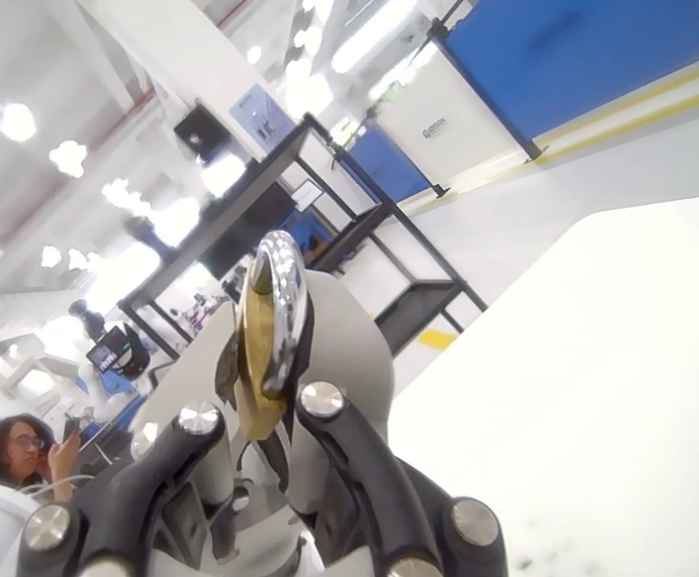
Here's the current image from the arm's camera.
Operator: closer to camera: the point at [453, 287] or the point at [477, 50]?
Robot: point at [453, 287]
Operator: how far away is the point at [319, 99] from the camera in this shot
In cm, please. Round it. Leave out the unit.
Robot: 537
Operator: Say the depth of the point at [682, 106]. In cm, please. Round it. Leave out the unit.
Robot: 208
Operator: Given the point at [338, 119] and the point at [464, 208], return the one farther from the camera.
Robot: point at [338, 119]
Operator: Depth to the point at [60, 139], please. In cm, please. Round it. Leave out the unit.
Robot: 389
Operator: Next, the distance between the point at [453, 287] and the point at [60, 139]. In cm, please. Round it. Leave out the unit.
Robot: 449
